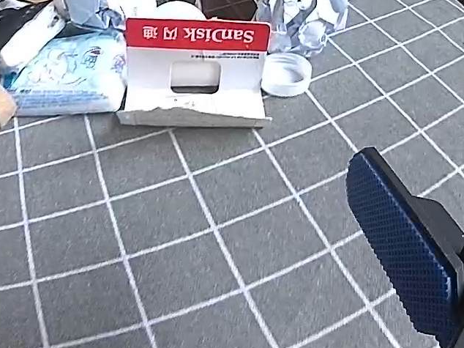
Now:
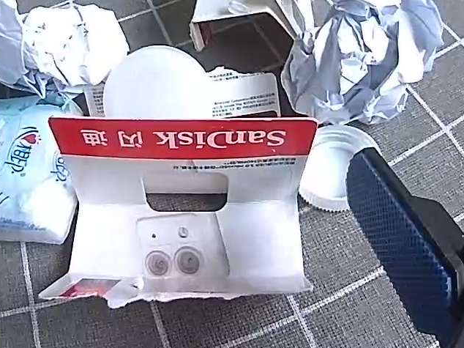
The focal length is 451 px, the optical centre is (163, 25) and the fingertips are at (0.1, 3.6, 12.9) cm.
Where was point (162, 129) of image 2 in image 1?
[188, 26]
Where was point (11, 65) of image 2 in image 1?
[88, 6]
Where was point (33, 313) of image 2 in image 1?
[95, 154]
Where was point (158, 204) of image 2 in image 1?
[178, 91]
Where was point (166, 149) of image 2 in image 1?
[188, 42]
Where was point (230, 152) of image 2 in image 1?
[223, 45]
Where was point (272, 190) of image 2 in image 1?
[246, 79]
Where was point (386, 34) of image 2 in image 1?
out of view
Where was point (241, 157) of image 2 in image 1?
[229, 50]
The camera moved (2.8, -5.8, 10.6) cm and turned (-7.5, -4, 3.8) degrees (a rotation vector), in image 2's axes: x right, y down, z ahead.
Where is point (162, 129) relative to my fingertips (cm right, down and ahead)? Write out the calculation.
Same point in image 1: (188, 26)
Lens distortion: small
Without the rotation = (188, 26) rotated by (7.5, 4, -3.8) degrees = (218, -36)
Disparity in y = -36 - 129 = -165 px
Pixels from centre = -36 - 25 = -61 px
Depth = (focal length * move down - pixels from centre * move ahead) / disparity = (451 * (-5.8) - (-61) * 10.6) / (-165) = (-2615.8 - (-646.6)) / (-165) = -1969.2 / (-165) = 11.9 cm
Right of the camera = (x - centre x) * depth / focal length = (162 - 163) * 11.9 / 451 = 0.0 cm
Down from the camera = (y - centre y) * depth / focal length = (129 - 25) * 11.9 / 451 = 2.7 cm
From the fingertips = (right, down, depth) - fingertips = (0.0, 2.7, 11.9) - (0.1, 3.6, 12.9) = (-0.1, -0.9, -1.0) cm
Between the fingers? maybe
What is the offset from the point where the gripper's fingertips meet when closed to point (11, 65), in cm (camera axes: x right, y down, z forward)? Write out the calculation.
Same point in image 1: (88, 6)
Lens distortion: small
Without the rotation = (88, 6) rotated by (7.5, 4, -3.8) degrees = (116, -49)
Disparity in y = -49 - 65 = -114 px
Pixels from centre = -49 - 25 = -74 px
Depth = (focal length * move down - pixels from centre * move ahead) / disparity = (451 * (-5.8) - (-74) * 10.6) / (-114) = (-2615.8 - (-784.4)) / (-114) = -1831.4 / (-114) = 16.1 cm
Right of the camera ~ -5.7 cm
Down from the camera ~ 1.5 cm
From the fingertips = (right, down, depth) - fingertips = (-5.7, 1.5, 16.1) - (0.1, 3.6, 12.9) = (-5.8, -2.1, 3.2) cm
Between the fingers? no
